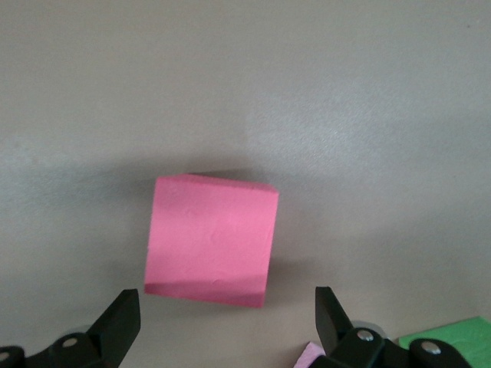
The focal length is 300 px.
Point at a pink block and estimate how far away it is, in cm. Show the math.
Position in the image: (212, 228)
Edge pixels: (149, 231), (270, 246)
Size in the image = sqrt((270 - 149)^2 + (246 - 231)^2) = 122 px
Actual size ≈ 6.0 cm
Distance = focal length * actual size / size in the image = 300 * 6.0 / 122 = 14.8 cm
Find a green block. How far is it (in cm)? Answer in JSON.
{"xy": [469, 335], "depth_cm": 19.6}
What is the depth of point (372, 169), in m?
0.199
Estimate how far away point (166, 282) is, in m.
0.149
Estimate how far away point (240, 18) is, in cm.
19.0
